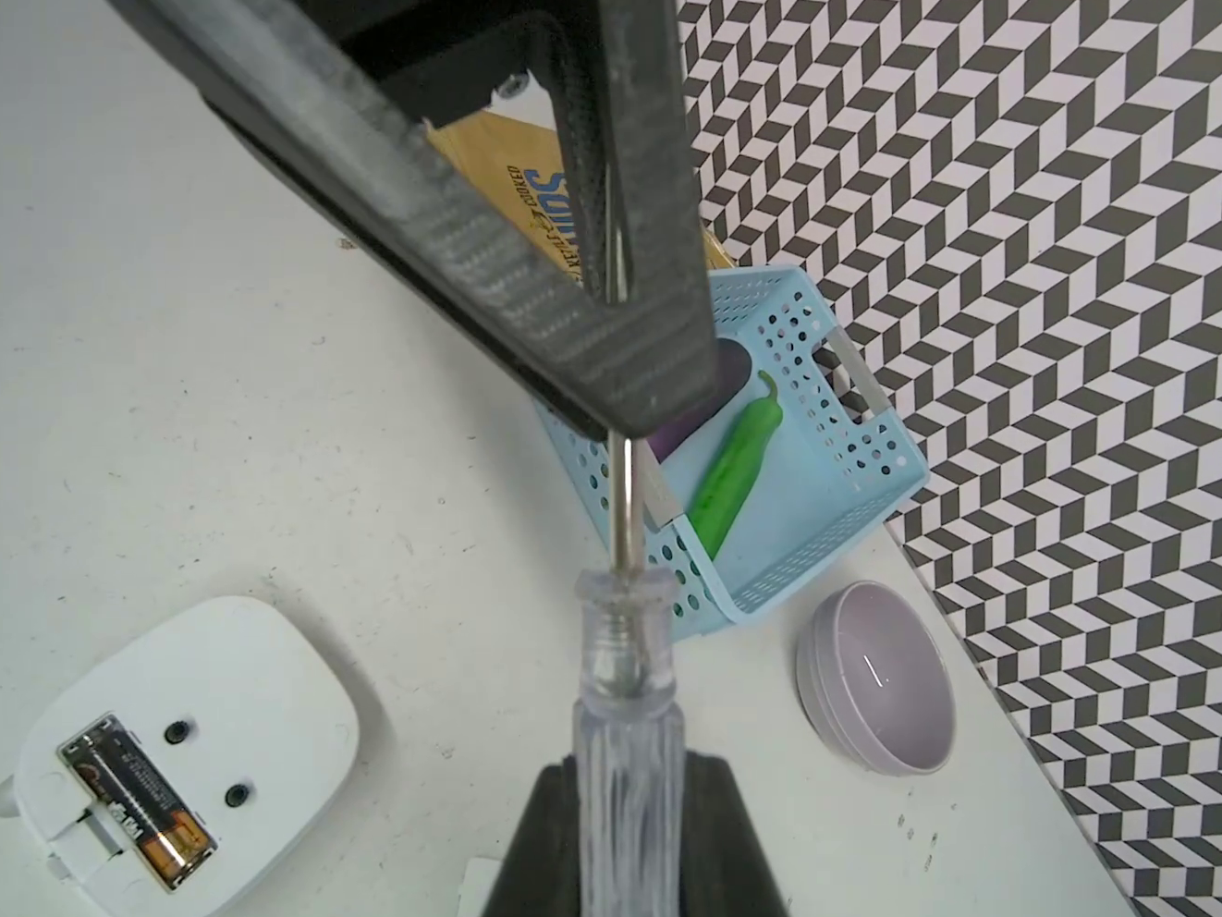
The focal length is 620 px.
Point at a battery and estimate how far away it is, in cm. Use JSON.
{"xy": [137, 795], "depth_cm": 21.7}
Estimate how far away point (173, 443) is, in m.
0.299
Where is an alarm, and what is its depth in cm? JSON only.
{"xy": [190, 751], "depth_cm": 23.0}
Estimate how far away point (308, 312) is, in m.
0.375
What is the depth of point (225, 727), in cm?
23.9
